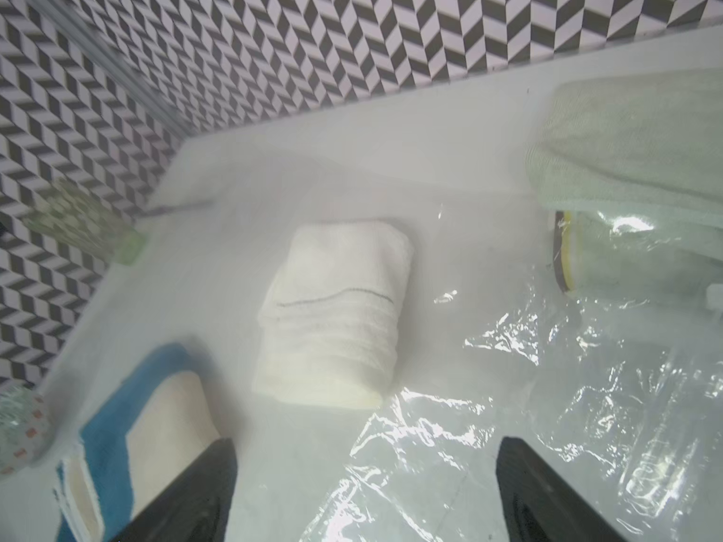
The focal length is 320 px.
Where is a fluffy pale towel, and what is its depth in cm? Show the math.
Position in the image: (331, 309)
Edges: (317, 405), (345, 222)
Size in the image = √((345 - 317)² + (405 - 222)²) = 185 px
True size ≈ 16.7 cm
Distance = focal length × true size / size in the image = 320 × 16.7 / 185 = 28.9 cm
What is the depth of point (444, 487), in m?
0.21
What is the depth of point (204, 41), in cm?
49.7
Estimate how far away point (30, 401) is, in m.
0.43
